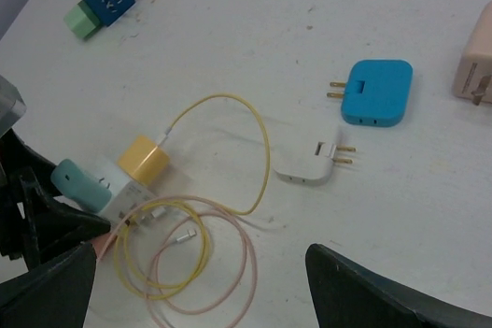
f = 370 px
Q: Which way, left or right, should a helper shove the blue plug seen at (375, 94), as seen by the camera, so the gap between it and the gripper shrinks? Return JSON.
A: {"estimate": "left"}
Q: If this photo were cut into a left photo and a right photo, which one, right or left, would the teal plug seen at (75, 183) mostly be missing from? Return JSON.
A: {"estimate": "right"}
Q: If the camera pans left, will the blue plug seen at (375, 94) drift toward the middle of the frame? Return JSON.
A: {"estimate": "no"}
